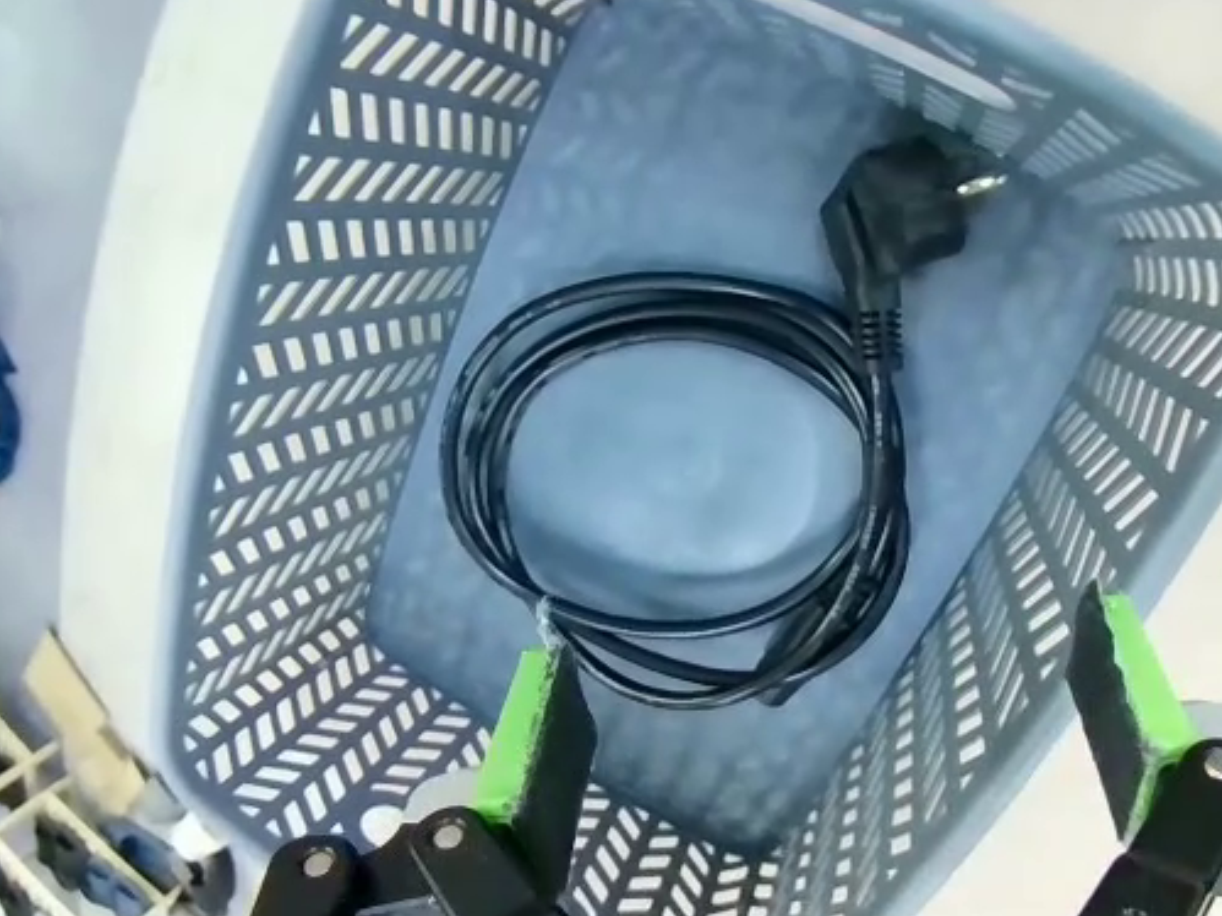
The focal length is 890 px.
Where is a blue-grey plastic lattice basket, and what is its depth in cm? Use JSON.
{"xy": [571, 67], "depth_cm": 28.5}
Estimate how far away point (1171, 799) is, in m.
0.083
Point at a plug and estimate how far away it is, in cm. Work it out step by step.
Location: (897, 214)
Opposite edges: (828, 201), (935, 261)
Size in the image = √((935 - 828)² + (261 - 201)²) = 123 px
Actual size ≈ 3.5 cm
Distance from the camera = focal length × actual size / size in the image = 890 × 3.5 / 123 = 25.3 cm
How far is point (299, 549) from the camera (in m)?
0.291
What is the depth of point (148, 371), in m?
1.523
